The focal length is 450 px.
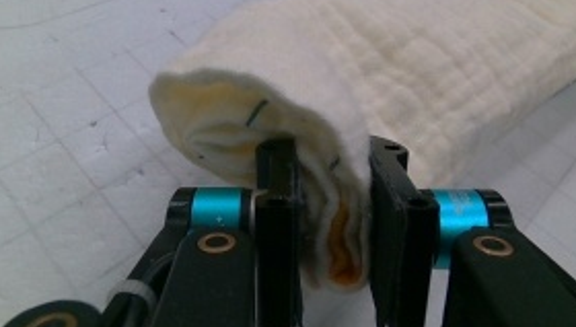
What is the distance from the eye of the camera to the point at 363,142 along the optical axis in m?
0.09

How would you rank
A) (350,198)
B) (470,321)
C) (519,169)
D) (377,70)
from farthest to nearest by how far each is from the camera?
(519,169), (377,70), (350,198), (470,321)

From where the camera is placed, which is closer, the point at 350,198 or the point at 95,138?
the point at 350,198

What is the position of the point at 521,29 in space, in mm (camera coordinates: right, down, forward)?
(93, -53, 176)

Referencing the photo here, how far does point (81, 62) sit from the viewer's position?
0.16 meters

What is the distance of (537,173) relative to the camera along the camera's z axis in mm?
160

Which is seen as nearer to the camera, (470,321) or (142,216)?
(470,321)

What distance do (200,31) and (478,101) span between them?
108 millimetres

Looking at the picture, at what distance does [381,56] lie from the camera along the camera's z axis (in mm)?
128

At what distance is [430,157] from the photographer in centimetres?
11.5

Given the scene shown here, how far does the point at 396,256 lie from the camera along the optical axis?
76 millimetres

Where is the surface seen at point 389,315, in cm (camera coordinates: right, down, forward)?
(1.8, 2.6, 7.8)

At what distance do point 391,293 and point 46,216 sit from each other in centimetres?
9.5

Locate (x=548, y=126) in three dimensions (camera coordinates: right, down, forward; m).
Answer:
(0.103, -0.015, 0.177)

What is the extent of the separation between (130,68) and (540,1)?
17.3cm

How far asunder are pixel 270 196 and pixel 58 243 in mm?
73

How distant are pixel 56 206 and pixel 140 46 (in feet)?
0.24

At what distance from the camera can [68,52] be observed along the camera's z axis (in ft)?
0.53

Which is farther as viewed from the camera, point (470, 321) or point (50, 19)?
point (50, 19)

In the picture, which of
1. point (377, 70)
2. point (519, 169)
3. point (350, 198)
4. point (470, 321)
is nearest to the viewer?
point (470, 321)

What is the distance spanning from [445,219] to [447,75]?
0.07 meters

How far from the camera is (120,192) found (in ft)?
0.42

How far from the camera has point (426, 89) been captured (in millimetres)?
127
